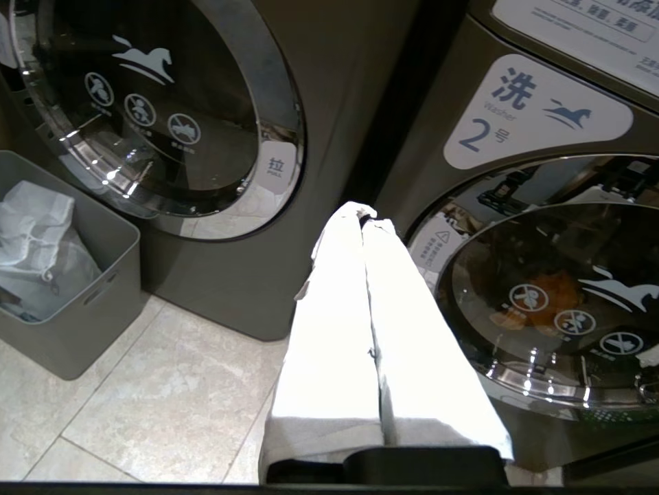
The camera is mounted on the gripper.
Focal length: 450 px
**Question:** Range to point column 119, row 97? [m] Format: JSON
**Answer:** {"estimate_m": 0.699}

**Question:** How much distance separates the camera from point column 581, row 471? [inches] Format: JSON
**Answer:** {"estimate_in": 41.8}

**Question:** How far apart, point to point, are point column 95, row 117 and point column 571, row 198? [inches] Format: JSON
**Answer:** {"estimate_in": 28.8}

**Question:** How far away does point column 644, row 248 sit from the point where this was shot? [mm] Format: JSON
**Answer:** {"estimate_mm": 582}

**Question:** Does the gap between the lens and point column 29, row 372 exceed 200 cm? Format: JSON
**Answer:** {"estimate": false}

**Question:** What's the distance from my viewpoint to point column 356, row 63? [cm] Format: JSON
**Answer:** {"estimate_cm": 54.6}

